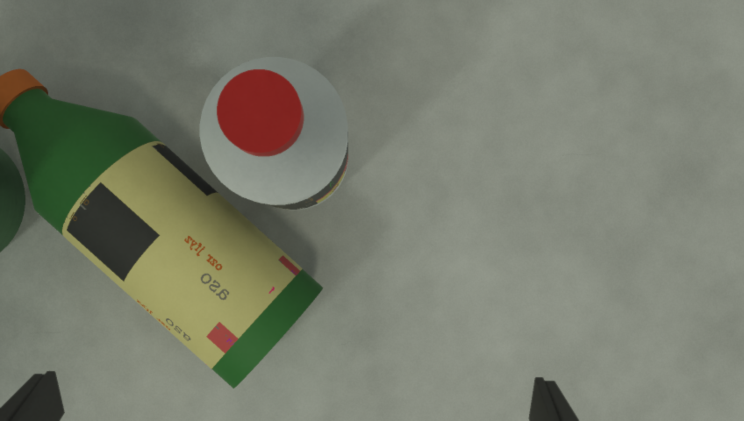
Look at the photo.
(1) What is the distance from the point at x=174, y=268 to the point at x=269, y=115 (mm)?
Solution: 112
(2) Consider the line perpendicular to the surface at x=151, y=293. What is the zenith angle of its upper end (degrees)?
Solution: 35
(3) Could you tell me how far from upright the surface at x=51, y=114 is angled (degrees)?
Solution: 49
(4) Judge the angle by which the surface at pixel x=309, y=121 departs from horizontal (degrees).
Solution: 58
